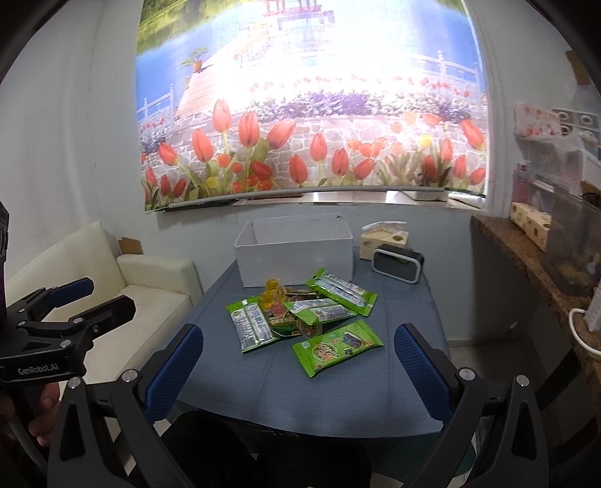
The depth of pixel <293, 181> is 30 inches.
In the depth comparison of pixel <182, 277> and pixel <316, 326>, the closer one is pixel <316, 326>.
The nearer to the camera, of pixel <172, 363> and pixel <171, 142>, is pixel <172, 363>.
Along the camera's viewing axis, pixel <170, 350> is 3 inches out.
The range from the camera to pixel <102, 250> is 39 inches.
